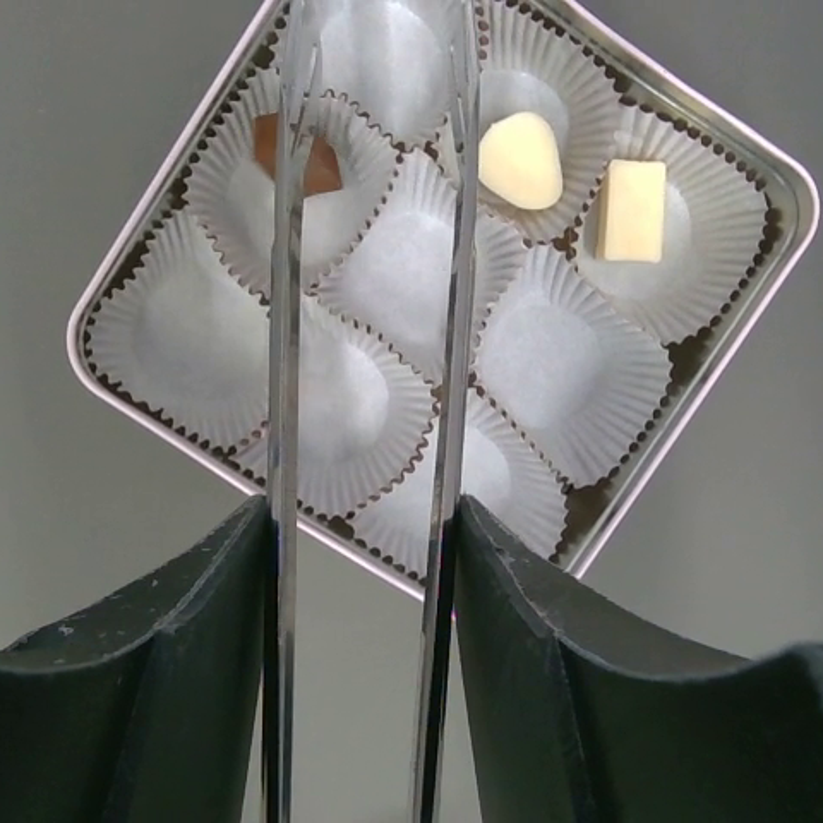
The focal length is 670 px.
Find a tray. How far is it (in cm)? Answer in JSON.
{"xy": [647, 86], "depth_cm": 22.3}
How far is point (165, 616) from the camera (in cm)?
8.1
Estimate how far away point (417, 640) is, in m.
0.279
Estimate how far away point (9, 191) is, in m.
0.253
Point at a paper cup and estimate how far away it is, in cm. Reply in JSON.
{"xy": [179, 335], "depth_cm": 24.8}
